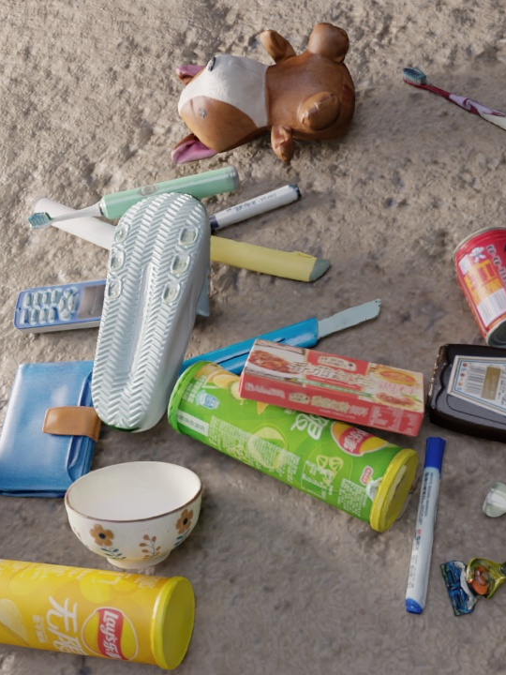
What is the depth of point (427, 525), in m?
0.697
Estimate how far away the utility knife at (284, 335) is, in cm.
81.1
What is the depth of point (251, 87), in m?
0.834
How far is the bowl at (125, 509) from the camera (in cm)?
72.8
